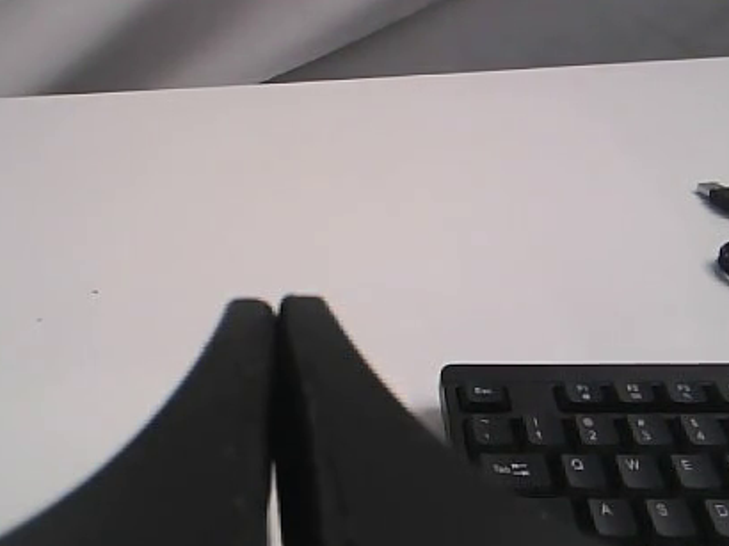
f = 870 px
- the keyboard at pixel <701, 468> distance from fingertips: 26.0 cm
